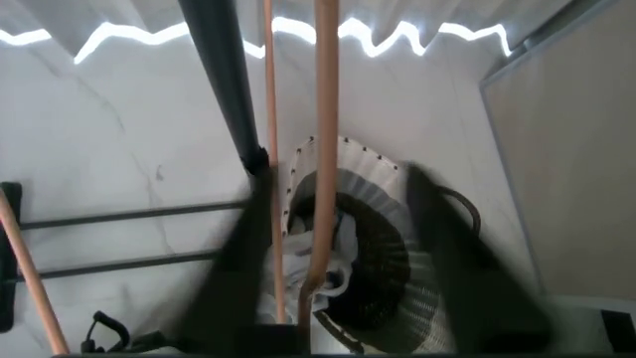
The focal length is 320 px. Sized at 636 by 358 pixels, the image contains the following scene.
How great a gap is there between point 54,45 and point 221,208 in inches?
29.93

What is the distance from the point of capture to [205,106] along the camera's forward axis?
3.504 feet

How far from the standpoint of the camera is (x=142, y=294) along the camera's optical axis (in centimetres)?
93.9

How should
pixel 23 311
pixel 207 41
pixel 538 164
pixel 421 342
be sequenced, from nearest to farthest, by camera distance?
pixel 207 41
pixel 421 342
pixel 23 311
pixel 538 164

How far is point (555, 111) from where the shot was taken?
0.992 metres

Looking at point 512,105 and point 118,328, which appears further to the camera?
point 512,105

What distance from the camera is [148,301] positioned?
0.938 metres

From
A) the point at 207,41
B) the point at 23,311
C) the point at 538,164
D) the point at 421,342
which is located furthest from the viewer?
the point at 538,164

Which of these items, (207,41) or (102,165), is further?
(102,165)

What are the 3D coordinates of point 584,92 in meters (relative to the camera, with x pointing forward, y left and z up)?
(0.910, -0.773, 0.250)

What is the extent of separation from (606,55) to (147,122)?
1.343m

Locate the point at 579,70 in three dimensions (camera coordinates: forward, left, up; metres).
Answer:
(0.917, -0.764, 0.318)

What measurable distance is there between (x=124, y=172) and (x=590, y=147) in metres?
1.382

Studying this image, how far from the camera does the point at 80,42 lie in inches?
39.91

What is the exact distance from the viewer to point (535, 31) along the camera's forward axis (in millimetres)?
1143

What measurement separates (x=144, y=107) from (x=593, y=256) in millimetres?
1445

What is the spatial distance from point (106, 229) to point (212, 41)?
1.036 m

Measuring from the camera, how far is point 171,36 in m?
1.081

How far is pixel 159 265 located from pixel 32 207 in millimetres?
408

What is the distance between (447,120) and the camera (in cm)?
119.9

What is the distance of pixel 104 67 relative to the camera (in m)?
1.040

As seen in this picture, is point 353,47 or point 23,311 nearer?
point 23,311

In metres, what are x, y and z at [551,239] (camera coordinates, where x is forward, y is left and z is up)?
(1.045, -0.774, -0.194)
